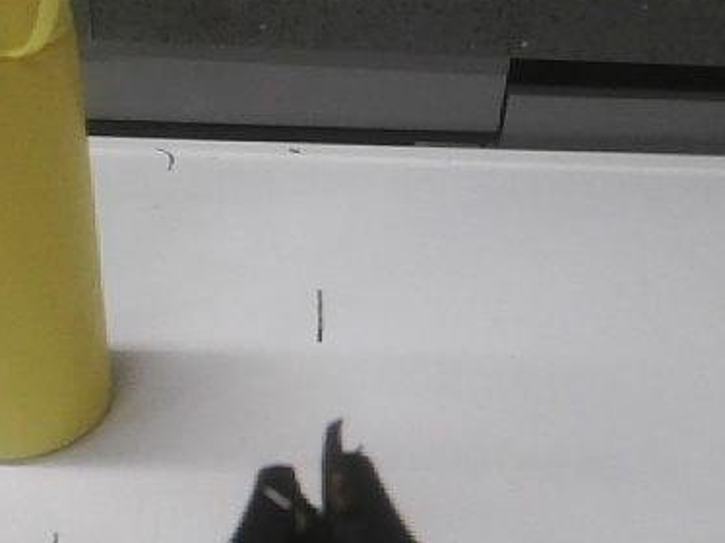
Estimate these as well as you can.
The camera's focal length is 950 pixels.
Length of the straight line joining the spot at pixel [656, 530] and the spot at pixel [547, 237]? Use centimetres.
18.2
Check which of the spot at pixel [499, 367] and the spot at pixel [363, 472] is farther from the camera.
spot at pixel [499, 367]
Given 74 centimeters, is the spot at pixel [547, 237] nearer the camera than that? Return a boolean.
true
If I'm looking through this camera, how far away is the spot at pixel [512, 433]? Use centimetres.
35.0
